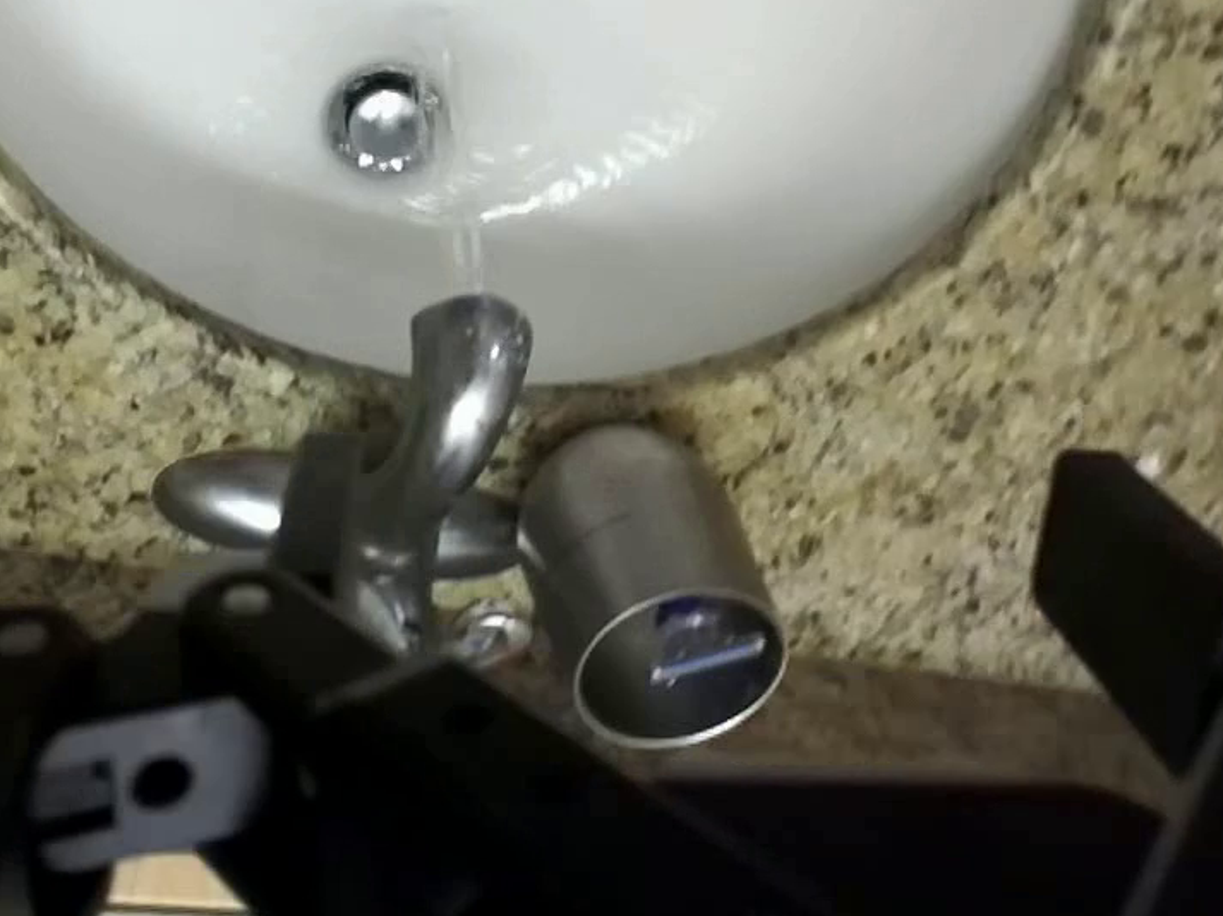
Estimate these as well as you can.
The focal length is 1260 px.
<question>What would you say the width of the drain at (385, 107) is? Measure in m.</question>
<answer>0.042 m</answer>
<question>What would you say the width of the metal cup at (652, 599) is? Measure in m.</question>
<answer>0.081 m</answer>
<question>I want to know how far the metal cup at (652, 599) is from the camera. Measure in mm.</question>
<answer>426 mm</answer>
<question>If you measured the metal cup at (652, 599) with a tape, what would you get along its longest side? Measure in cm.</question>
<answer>12.3 cm</answer>
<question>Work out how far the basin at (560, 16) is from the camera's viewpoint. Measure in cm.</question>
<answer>43.4 cm</answer>
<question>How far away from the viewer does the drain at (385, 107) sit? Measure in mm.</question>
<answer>446 mm</answer>
